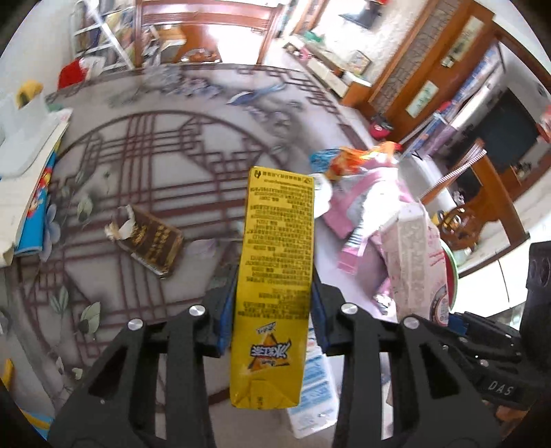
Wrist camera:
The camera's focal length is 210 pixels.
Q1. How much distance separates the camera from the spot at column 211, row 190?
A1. 0.259 m

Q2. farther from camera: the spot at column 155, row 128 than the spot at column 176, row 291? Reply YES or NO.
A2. YES

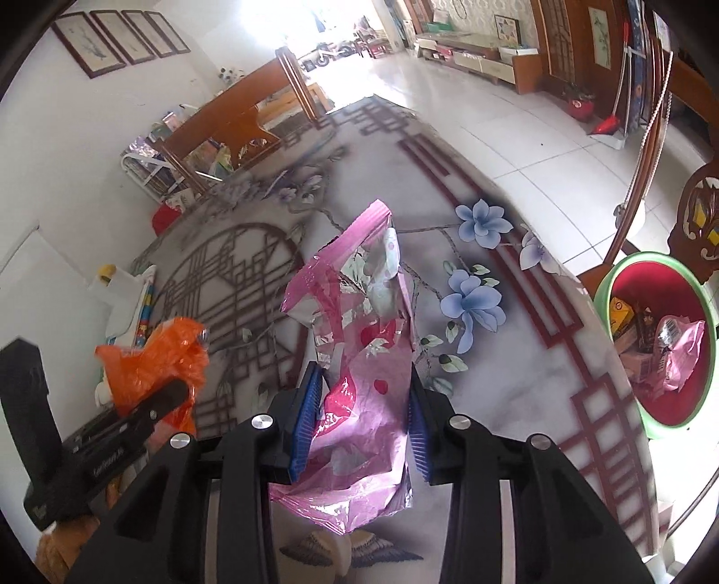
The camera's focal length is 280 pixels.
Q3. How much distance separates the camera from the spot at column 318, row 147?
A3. 0.462 m

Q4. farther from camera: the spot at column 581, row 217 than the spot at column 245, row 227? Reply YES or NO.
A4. YES

